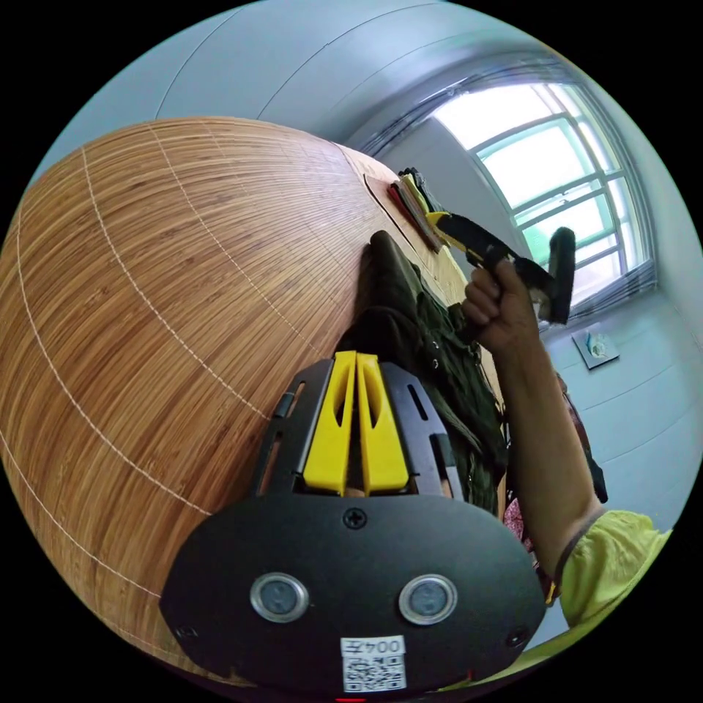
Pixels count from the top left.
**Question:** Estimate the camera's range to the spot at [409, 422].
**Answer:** It's roughly 3.1 inches from the lens.

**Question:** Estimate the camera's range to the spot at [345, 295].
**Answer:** It's roughly 7.6 inches from the lens.

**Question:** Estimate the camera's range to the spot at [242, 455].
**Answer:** It's roughly 3.5 inches from the lens.

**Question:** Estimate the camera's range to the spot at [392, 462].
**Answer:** It's roughly 2.6 inches from the lens.

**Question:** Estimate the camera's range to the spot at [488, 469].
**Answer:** It's roughly 12.9 inches from the lens.

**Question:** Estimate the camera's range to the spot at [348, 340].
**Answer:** It's roughly 6.7 inches from the lens.

